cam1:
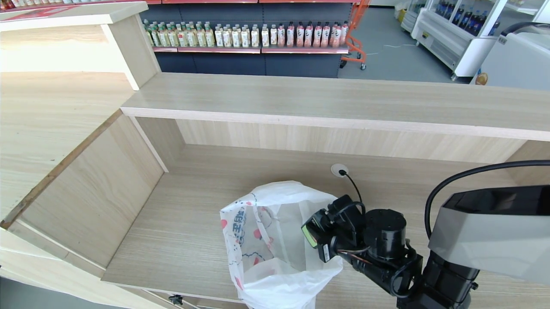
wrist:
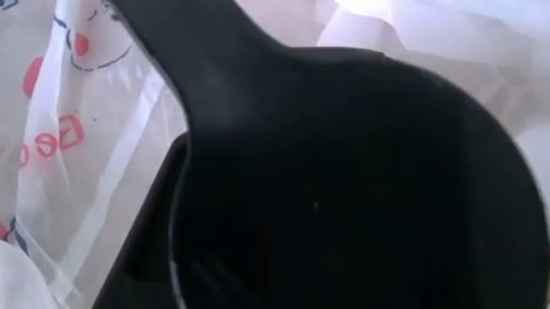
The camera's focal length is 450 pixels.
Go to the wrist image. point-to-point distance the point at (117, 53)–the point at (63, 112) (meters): 0.040
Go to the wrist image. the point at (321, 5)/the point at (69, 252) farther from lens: point at (321, 5)
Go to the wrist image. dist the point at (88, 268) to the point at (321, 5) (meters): 0.163
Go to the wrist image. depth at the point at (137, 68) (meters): 0.222
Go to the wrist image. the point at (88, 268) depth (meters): 0.184
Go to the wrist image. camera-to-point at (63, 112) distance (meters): 0.205
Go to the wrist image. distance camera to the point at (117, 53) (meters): 0.221
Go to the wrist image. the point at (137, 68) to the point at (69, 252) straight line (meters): 0.095
